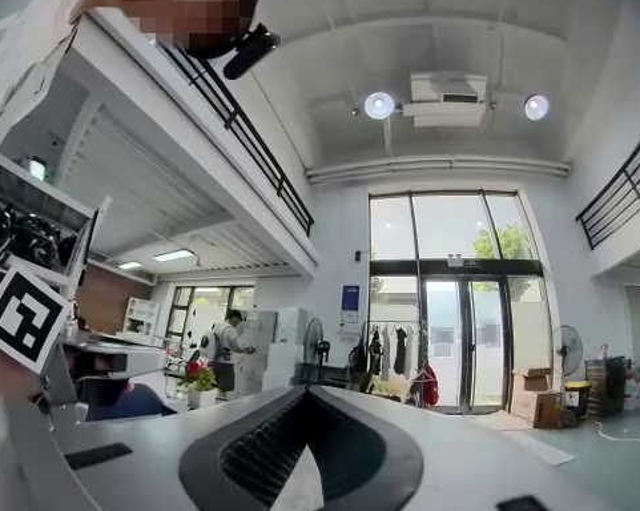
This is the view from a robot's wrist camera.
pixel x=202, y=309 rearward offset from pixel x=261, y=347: 1.5 m.
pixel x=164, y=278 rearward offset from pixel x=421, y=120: 1.8 m.
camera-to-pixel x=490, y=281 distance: 3.0 m.
